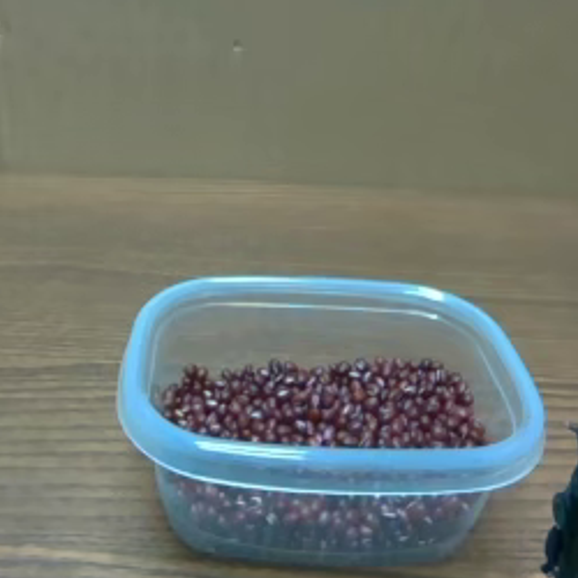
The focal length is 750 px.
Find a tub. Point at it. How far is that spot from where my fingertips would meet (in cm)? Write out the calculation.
Where the fingertips would meet: at (207, 477), depth ≈ 9.5 cm
Tub: at (331, 482), depth ≈ 25.0 cm
Forward = object depth - fingertip depth = 25.0 - 9.5 = 15.5 cm
Right of the fingertips ≈ 4.1 cm
Down from the fingertips ≈ 5.9 cm
Total distance = √(forward² + right² + down²) = √(15.5² + 4.1² + 5.9²) = 17.1 cm
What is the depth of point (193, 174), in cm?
63.5
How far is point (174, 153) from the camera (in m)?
0.629
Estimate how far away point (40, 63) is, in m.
0.601
